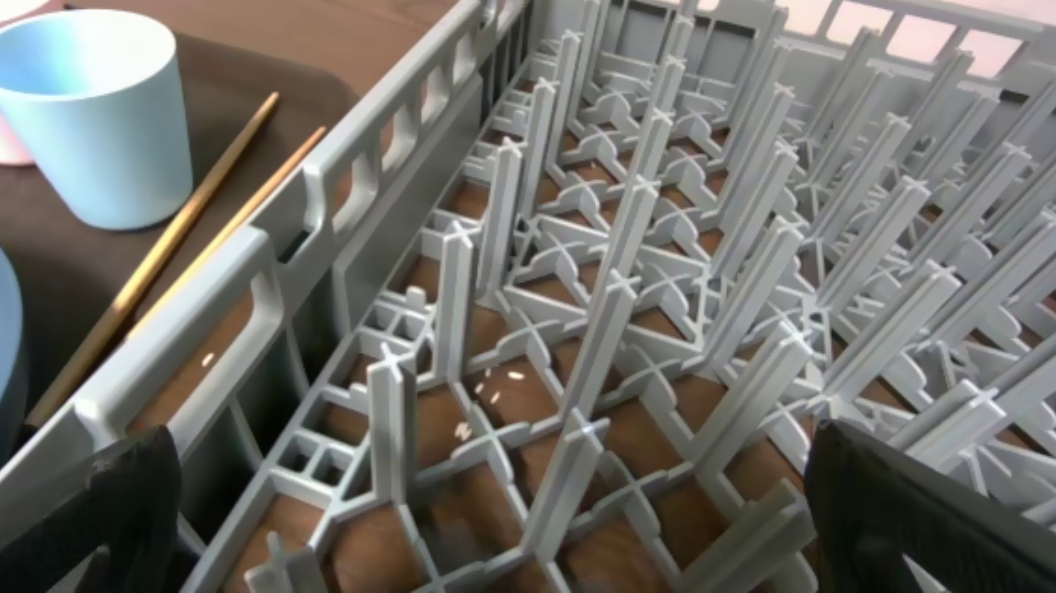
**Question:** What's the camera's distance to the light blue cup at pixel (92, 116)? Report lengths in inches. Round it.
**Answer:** 9 in

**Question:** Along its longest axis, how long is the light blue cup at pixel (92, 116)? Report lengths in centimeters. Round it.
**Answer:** 10 cm

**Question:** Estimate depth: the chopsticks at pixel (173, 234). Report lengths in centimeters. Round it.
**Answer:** 29 cm

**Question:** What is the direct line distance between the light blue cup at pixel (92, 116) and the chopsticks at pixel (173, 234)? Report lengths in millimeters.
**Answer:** 67 mm

